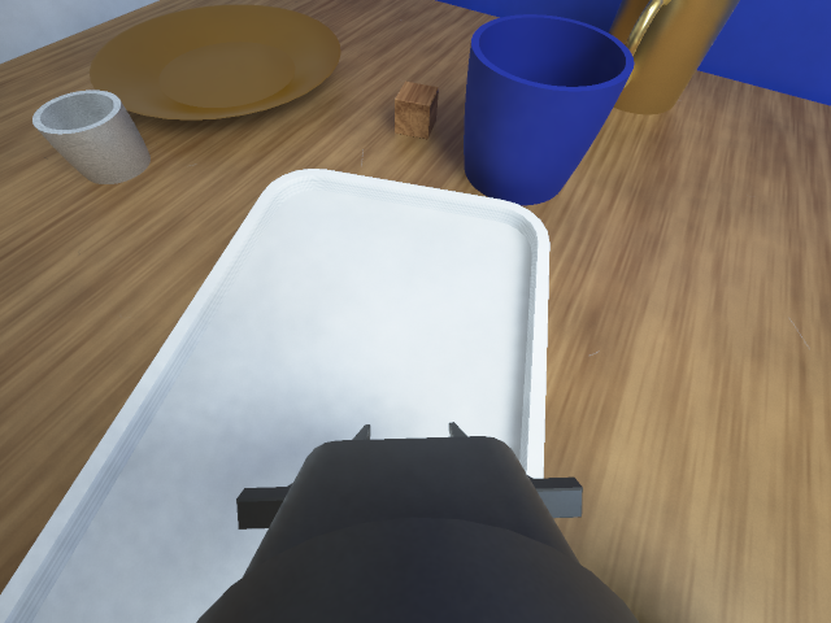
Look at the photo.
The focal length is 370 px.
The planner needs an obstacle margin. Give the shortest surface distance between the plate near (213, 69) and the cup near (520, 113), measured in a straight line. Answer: Around 14.0 centimetres.
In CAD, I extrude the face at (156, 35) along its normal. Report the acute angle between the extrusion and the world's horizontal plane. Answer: Around 68°.
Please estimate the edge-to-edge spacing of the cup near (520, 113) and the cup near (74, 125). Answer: Around 24.2 centimetres.
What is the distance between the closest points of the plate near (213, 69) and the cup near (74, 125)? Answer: Around 1.2 centimetres.
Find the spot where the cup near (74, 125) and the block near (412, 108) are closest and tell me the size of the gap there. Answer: Around 19.7 centimetres.
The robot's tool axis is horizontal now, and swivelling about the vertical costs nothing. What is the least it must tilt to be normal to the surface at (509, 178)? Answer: Around 8°.
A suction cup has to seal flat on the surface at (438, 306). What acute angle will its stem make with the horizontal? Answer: Around 90°.
